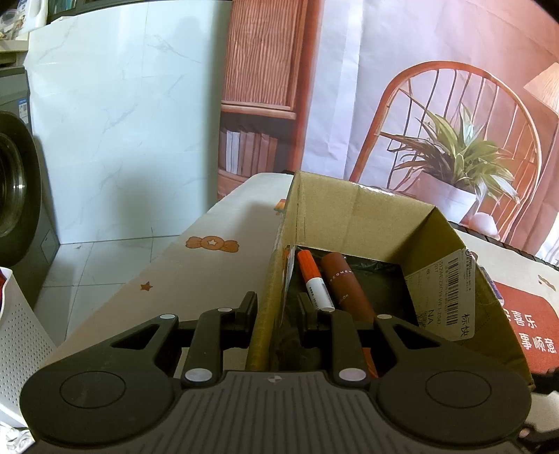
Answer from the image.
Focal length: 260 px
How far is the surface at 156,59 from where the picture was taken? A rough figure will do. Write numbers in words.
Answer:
Eighty-five centimetres
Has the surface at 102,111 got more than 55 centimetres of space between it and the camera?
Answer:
Yes
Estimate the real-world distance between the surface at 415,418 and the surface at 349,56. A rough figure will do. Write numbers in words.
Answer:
Sixty-two centimetres
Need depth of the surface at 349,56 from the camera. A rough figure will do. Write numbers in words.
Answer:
Forty-six centimetres
